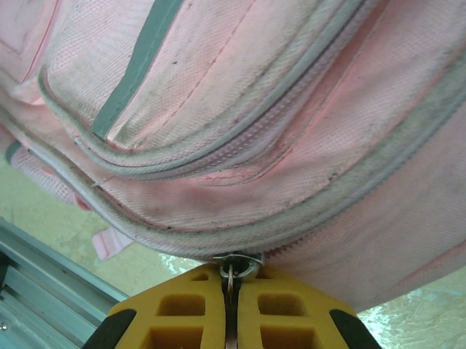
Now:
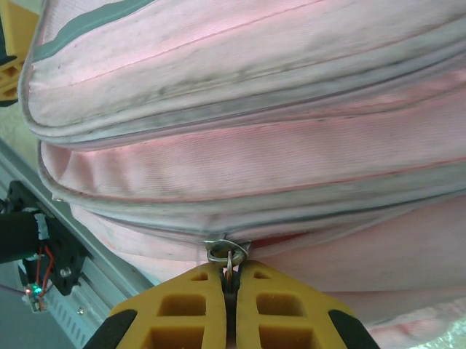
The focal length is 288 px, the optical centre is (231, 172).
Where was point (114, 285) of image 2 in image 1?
[43, 288]
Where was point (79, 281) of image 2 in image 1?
[2, 294]
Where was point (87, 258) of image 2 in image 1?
[10, 267]
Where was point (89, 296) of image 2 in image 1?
[14, 308]
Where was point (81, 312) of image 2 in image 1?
[4, 327]
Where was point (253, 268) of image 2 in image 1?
on the gripper
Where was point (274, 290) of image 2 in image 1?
on the gripper
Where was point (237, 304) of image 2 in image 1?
on the gripper
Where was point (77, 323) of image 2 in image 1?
[0, 344]
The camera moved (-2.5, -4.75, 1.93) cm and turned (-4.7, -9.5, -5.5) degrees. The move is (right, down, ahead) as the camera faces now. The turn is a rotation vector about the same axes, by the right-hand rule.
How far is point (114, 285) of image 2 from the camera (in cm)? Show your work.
Match in image 1: (43, 288)
Lens distortion: small
With the camera's turn undone = (43, 288) rotated by (4.7, 9.5, 5.5) degrees = (101, 238)
Disparity in y = 238 - 285 = -47 px
Pixels from centre = 238 - 172 = 66 px
Depth = (focal length * move down - pixels from centre * move ahead) / disparity = (288 * (-4.75) - 66 * 1.93) / (-47) = (-1368 - 127.38) / (-47) = -1495.38 / (-47) = 31.8 cm
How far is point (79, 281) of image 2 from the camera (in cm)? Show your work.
Match in image 1: (2, 294)
Lens distortion: small
With the camera's turn undone = (2, 294) rotated by (4.7, 9.5, 5.5) degrees = (68, 239)
Disparity in y = 239 - 281 = -42 px
Pixels from centre = 239 - 172 = 67 px
Depth = (focal length * move down - pixels from centre * move ahead) / disparity = (288 * (-4.75) - 67 * 1.93) / (-42) = (-1368 - 129.31) / (-42) = -1497.31 / (-42) = 35.7 cm
